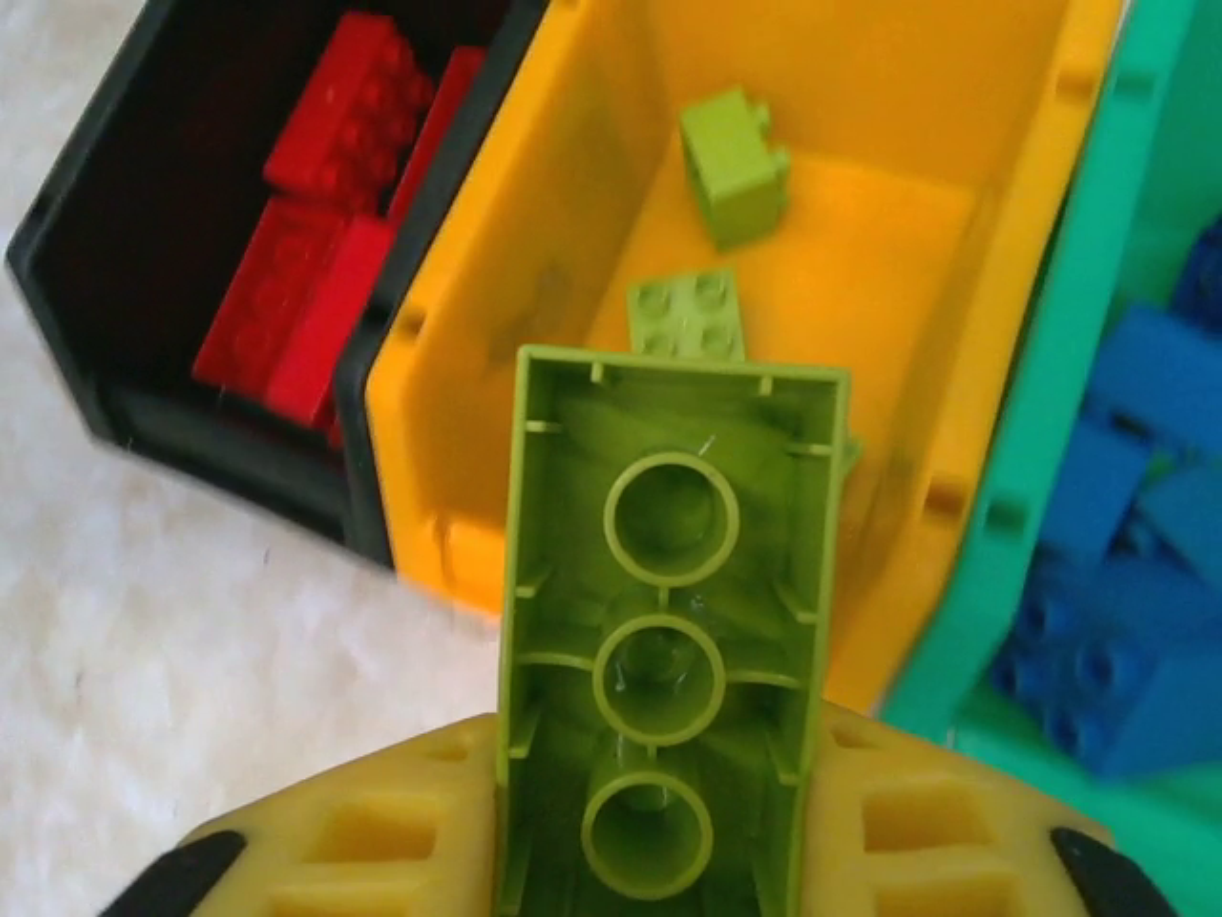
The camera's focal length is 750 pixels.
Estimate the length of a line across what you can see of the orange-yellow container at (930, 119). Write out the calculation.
Real size ≈ 11.9 cm
Opposite edges: (457, 199), (1006, 367)
Size in the image = √((1006 - 457)² + (367 - 199)²) = 574 px
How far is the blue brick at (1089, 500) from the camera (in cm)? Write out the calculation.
Real size ≈ 3.0 cm
Opposite edges: (1067, 553), (1117, 433)
Size in the image = √((1117 - 1067)² + (553 - 433)²) = 130 px
Distance = focal length × real size / size in the image = 750 × 3.0 / 130 = 17.3 cm
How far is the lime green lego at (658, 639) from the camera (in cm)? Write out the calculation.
Real size ≈ 3.1 cm
Opposite edges: (505, 629), (823, 650)
Size in the image = √((823 - 505)² + (650 - 629)²) = 319 px
Distance = focal length × real size / size in the image = 750 × 3.1 / 319 = 7.3 cm
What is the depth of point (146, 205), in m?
0.22
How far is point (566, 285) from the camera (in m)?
0.21
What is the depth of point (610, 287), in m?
0.24
